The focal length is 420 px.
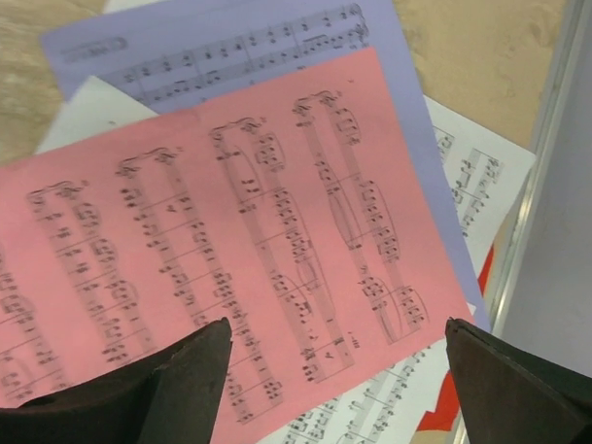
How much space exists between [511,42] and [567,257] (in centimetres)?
18.1

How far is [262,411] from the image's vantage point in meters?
0.281

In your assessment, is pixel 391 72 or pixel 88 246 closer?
pixel 88 246

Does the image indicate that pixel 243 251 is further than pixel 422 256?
No

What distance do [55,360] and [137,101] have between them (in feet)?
0.502

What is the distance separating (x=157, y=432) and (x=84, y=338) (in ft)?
0.612

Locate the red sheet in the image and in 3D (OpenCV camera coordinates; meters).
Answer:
(168, 251), at (-0.075, 0.018, 0.263)

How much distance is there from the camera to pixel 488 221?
1.013 feet

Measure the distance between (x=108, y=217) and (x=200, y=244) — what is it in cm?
5.3

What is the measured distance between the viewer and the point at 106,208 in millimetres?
253

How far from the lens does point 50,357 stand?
9.80 inches

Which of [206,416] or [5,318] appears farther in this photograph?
[5,318]

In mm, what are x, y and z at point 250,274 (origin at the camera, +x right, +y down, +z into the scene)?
(-28, 34, 275)

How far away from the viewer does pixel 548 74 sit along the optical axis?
326mm

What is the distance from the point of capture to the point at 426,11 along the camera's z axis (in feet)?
0.971

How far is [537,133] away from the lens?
328mm

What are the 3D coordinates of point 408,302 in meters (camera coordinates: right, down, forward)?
(0.083, 0.059, 0.301)

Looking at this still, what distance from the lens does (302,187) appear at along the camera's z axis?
0.915 feet
